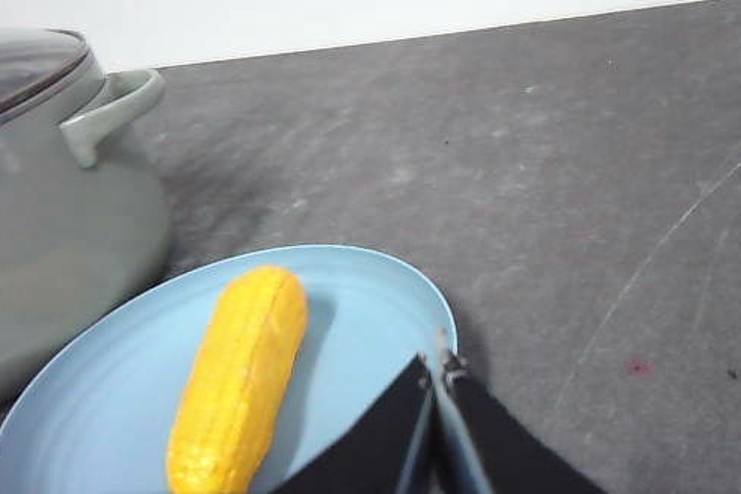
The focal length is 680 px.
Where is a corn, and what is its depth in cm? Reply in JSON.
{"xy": [240, 378], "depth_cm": 27.5}
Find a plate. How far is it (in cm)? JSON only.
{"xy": [85, 407], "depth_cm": 31.8}
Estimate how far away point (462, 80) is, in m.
0.633
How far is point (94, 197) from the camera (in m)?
0.345
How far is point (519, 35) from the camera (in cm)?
72.0
